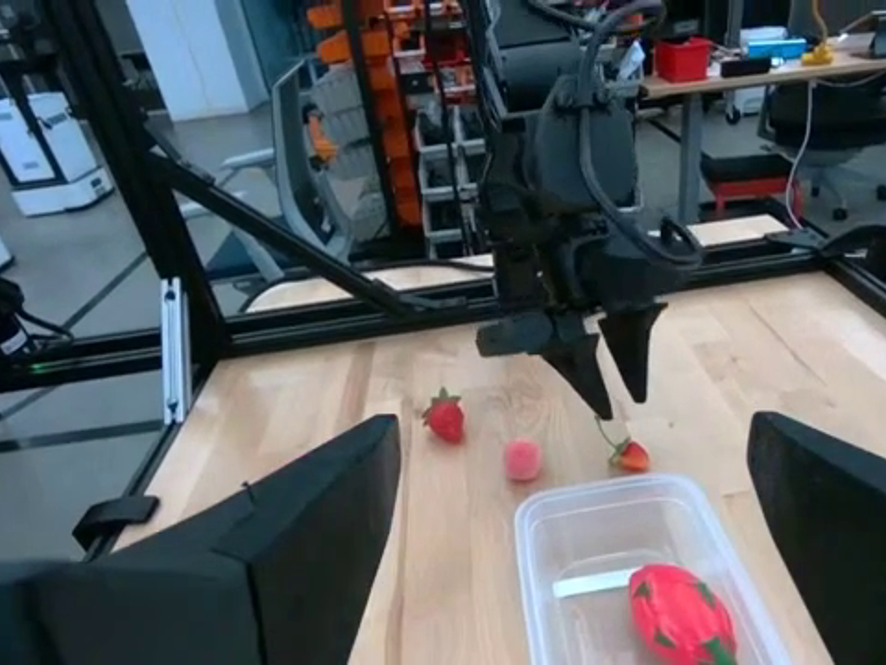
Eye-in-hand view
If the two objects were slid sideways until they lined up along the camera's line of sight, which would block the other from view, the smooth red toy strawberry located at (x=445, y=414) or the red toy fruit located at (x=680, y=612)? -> The red toy fruit.
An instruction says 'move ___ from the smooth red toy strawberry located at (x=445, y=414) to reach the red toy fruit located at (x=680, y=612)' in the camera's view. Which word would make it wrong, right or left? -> Left.
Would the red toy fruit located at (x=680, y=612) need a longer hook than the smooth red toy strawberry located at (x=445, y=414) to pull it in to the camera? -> No.
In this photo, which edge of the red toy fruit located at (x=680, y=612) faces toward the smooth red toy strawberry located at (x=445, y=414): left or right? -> Left.
